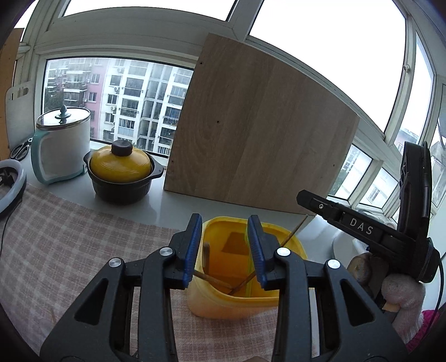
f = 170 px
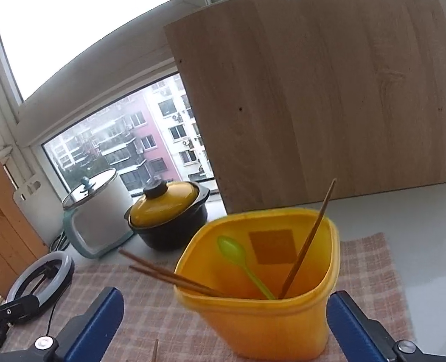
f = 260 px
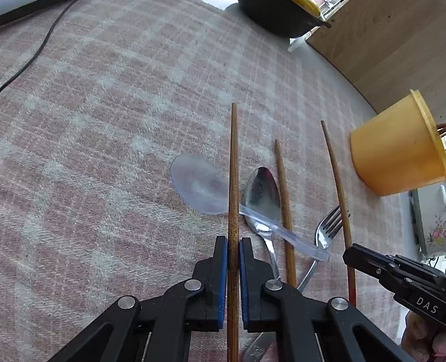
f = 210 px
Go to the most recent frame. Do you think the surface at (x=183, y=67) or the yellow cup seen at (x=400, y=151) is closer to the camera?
surface at (x=183, y=67)

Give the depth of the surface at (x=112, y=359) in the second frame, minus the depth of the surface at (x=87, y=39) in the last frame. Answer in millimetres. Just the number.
166

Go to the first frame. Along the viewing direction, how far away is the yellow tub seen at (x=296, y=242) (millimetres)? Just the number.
216

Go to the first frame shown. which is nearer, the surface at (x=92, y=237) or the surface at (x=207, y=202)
surface at (x=92, y=237)

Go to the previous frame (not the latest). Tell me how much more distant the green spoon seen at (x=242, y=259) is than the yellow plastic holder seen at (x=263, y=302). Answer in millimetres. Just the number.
115

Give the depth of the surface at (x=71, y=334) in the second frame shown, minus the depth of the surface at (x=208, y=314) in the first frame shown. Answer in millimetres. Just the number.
-108

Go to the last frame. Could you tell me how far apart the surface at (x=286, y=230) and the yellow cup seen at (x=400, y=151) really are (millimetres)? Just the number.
196

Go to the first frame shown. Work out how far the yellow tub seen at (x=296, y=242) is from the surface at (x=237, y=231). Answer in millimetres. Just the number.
87

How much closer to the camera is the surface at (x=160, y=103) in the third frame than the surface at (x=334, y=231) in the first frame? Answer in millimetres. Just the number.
381

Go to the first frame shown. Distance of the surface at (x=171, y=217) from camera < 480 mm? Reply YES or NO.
YES.

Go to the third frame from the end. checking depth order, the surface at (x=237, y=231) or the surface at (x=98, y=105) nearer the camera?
surface at (x=237, y=231)

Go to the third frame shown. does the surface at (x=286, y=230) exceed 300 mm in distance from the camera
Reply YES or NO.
NO.

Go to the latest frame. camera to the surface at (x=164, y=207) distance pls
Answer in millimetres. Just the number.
129

